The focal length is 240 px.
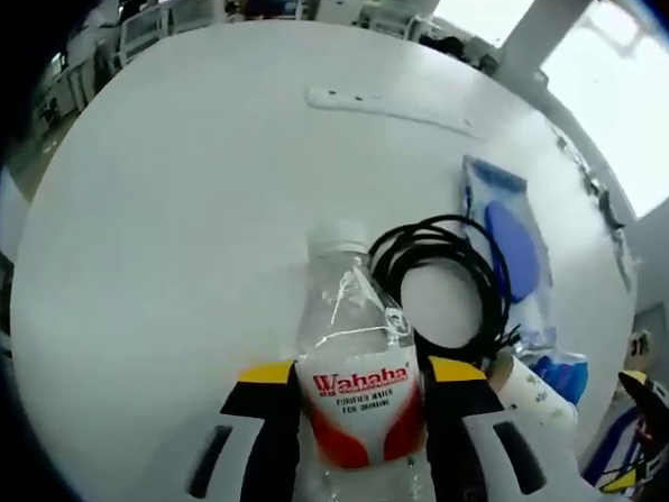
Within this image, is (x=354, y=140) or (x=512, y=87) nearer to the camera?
(x=354, y=140)

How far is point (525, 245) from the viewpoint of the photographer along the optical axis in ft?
0.625

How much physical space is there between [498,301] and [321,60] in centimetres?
41.6

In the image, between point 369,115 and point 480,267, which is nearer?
point 480,267

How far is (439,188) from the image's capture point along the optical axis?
0.210 meters

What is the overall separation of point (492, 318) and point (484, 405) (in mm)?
105

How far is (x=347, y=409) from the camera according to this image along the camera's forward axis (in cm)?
7.6

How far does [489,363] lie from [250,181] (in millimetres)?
215

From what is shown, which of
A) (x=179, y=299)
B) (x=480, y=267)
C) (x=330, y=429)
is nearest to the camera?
(x=330, y=429)

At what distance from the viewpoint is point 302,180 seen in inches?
7.08

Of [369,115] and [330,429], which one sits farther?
[369,115]

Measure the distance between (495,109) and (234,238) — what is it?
63.1 centimetres

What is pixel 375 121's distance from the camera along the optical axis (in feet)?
0.777

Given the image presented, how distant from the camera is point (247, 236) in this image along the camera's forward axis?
0.151 metres

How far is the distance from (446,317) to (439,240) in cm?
5.8

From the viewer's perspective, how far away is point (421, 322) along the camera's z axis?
0.149 meters

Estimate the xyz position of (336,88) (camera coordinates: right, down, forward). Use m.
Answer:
(-0.003, -0.212, 0.258)

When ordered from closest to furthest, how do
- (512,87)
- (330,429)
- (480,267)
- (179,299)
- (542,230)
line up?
(330,429)
(179,299)
(480,267)
(542,230)
(512,87)

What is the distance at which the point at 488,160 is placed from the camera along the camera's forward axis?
26.8 cm

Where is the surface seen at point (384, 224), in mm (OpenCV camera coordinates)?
(38, -21, 177)

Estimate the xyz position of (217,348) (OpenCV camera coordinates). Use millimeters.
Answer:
(-69, 55, 118)

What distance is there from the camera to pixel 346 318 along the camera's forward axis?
8.9 centimetres
